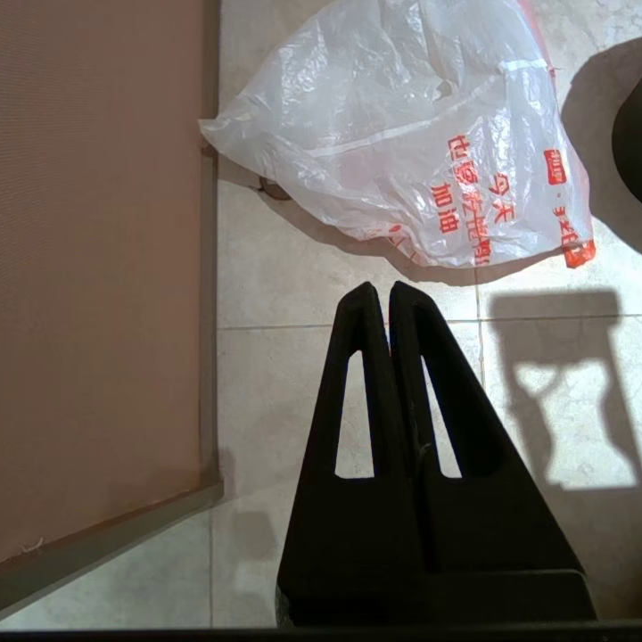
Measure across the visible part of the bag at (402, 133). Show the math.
Actual span ≈ 37.7 cm
Opposite edges: (203, 133), (564, 133)
Apparent span = 564 − 203 = 361 px
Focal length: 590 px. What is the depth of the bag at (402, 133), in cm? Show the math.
Distance = focal length × actual span ÷ apparent span = 590 × 37.7 ÷ 361 = 61.6 cm
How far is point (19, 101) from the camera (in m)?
0.34
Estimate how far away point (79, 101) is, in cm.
39.8
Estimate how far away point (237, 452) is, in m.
0.65
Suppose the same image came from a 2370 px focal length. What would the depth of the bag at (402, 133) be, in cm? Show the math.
Distance = focal length × actual span ÷ apparent span = 2370 × 37.7 ÷ 361 = 247.5 cm
